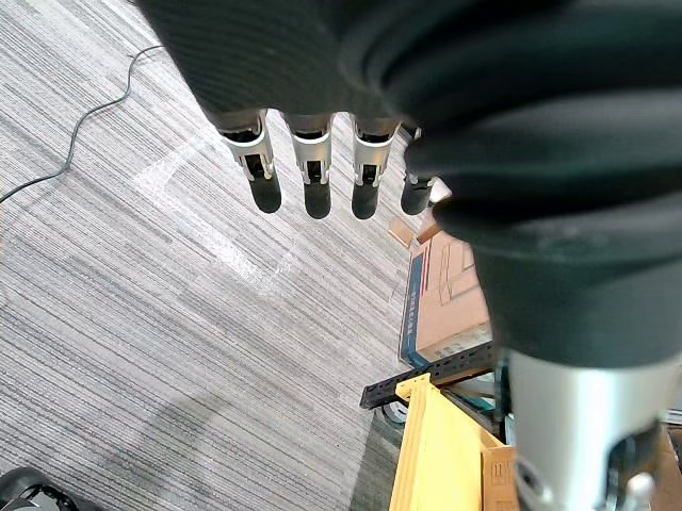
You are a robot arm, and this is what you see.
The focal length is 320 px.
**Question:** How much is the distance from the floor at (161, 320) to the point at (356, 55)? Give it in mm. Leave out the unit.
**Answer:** 652

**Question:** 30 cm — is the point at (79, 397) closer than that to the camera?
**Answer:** nope

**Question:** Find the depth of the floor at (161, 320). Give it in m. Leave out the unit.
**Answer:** 0.593

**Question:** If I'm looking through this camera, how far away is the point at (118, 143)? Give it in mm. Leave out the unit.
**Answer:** 704

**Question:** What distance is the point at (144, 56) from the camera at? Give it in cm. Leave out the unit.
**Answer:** 86.2

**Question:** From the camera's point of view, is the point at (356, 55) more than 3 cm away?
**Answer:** yep

